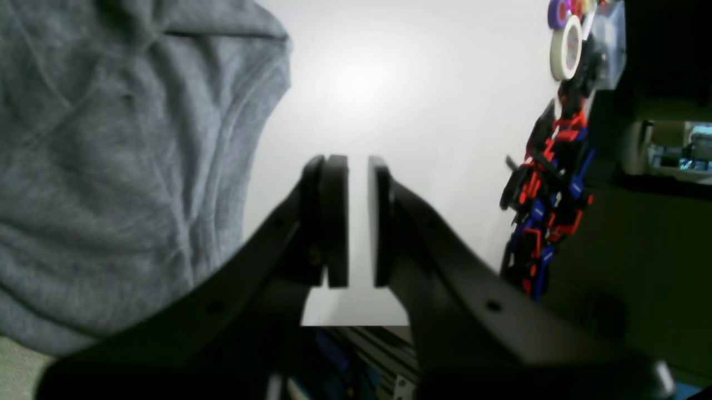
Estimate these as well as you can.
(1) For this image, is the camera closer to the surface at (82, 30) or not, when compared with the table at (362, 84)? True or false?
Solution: true
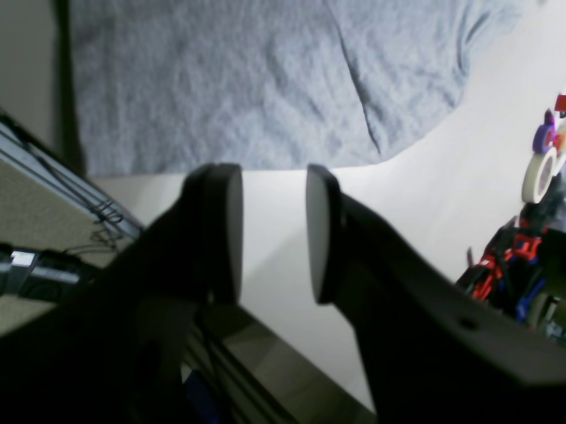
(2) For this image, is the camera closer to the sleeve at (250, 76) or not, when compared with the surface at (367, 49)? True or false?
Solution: true
